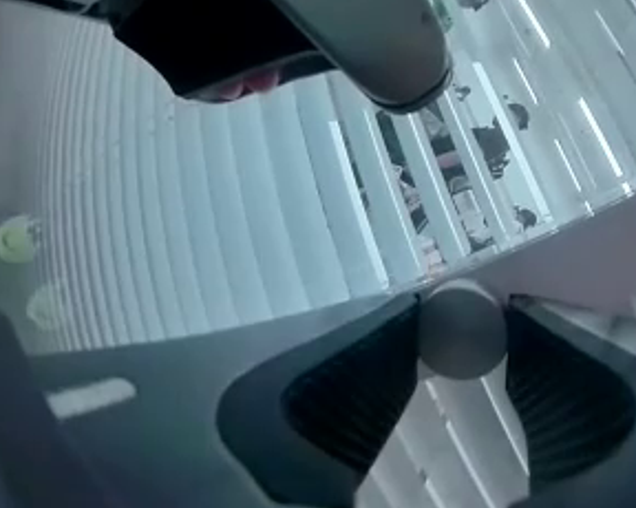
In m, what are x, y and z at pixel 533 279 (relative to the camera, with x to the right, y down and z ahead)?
(0.069, 0.013, 0.100)

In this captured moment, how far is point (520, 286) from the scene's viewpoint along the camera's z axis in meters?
0.10

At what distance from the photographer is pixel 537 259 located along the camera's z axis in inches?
3.83

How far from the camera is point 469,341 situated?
0.316ft

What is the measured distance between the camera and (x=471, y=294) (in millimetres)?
92

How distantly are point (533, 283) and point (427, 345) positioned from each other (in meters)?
0.04

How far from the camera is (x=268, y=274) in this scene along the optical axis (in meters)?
0.23

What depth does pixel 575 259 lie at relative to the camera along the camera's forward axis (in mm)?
92

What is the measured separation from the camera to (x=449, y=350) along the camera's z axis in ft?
0.33

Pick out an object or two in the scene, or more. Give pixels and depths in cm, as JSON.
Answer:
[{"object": "round grey wand", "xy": [462, 332], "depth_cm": 9.8}]

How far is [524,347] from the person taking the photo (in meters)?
0.09

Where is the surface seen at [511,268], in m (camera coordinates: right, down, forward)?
(0.062, 0.008, 0.102)
